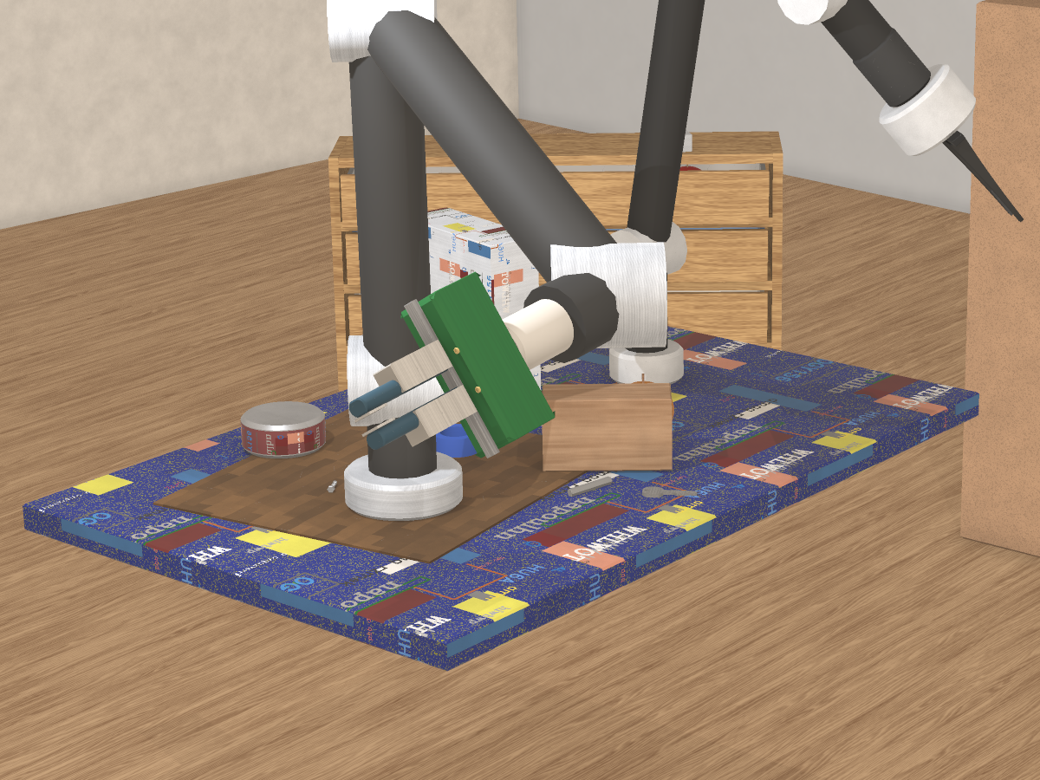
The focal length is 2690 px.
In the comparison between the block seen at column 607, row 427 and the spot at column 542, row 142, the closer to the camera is the block seen at column 607, row 427.
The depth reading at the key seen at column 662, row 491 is 2.58 meters.
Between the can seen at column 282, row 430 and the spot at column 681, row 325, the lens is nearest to the can seen at column 282, row 430.
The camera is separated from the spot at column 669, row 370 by 2.89 meters.
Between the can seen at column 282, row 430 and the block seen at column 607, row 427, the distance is 0.33 meters.
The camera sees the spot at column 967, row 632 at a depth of 3.95 meters.
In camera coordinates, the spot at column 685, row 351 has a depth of 3.02 meters.
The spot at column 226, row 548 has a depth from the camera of 2.47 meters.
